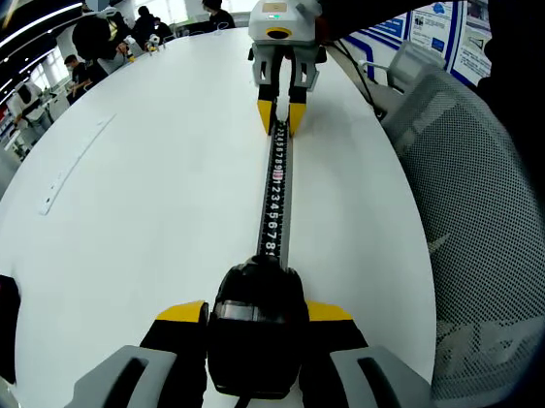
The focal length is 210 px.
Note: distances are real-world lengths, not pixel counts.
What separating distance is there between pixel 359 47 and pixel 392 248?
355.6 centimetres

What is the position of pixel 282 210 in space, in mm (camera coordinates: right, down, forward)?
(10, 7, 202)

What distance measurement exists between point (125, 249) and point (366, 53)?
11.440ft

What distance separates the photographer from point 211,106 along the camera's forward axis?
1.130ft

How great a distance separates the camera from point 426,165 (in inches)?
9.11

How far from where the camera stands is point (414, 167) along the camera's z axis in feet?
0.823

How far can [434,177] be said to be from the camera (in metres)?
0.215

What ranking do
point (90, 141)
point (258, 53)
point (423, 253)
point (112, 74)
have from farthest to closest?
point (112, 74), point (90, 141), point (258, 53), point (423, 253)

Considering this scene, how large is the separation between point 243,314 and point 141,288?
0.145m

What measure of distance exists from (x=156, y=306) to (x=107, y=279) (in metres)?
0.075

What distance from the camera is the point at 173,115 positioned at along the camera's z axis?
1.089 ft

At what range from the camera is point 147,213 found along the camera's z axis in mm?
207

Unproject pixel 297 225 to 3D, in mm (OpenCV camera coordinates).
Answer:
(25, 21, 201)

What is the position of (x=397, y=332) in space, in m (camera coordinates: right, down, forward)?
(0.119, 0.118, 0.136)

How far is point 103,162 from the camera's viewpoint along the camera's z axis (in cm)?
26.7

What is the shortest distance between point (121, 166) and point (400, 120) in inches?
18.01

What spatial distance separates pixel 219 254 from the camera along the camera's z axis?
0.602 ft

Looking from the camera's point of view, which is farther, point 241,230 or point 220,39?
point 220,39

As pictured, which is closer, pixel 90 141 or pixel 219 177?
pixel 219 177

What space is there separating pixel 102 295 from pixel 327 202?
271 mm

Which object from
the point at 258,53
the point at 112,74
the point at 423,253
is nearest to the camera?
the point at 423,253

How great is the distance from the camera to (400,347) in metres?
0.128
